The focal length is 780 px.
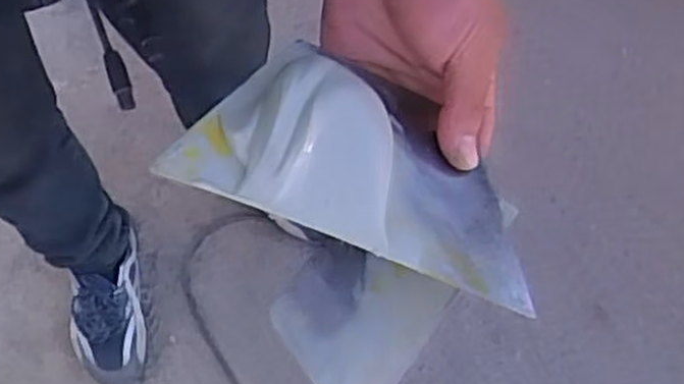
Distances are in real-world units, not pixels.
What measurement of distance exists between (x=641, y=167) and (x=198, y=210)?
76.8 centimetres

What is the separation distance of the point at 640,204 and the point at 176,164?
116.6cm

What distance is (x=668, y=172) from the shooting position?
54.60 inches

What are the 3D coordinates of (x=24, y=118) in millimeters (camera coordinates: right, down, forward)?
(-316, -73, 768)

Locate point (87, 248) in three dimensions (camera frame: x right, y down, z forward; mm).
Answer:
(-342, 75, 1031)

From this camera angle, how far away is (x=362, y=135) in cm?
36.6

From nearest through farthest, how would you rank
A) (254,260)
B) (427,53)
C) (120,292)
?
(427,53) → (120,292) → (254,260)

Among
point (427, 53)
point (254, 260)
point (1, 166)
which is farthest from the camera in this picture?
point (254, 260)

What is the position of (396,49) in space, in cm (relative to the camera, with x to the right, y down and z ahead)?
(2.7, -7.2, 39.6)

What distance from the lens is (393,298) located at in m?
0.39

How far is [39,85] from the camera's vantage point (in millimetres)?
785

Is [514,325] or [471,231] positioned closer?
[471,231]

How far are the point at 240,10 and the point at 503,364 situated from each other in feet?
2.30

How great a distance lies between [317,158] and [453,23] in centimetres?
9.5

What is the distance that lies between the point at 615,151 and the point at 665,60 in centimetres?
20.3

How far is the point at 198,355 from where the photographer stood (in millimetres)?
1183

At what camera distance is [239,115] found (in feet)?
1.16

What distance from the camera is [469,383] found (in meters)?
1.19

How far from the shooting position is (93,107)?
129.5cm

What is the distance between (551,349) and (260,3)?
0.73m

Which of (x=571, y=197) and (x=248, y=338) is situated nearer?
(x=248, y=338)

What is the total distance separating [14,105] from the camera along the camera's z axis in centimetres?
74.8

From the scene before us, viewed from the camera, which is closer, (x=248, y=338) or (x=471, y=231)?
(x=471, y=231)
